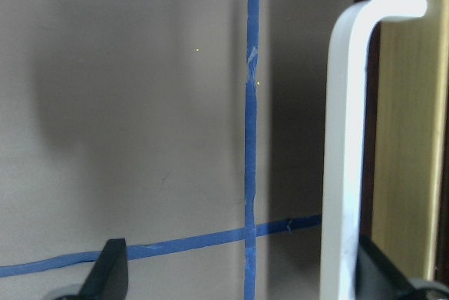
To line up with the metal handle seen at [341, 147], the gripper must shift right.
